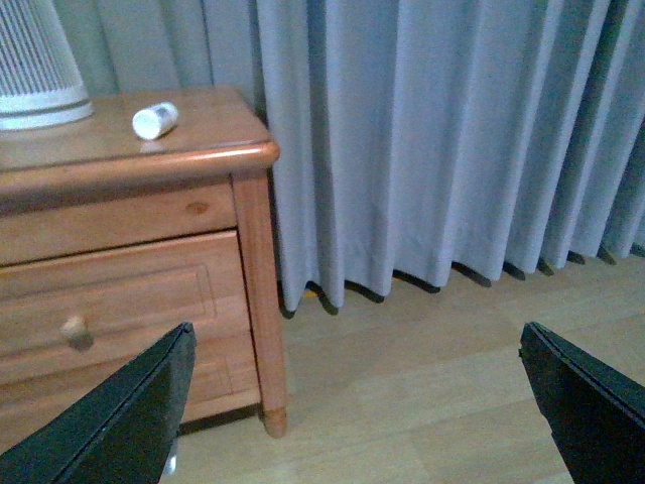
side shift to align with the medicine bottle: 7.3in left.
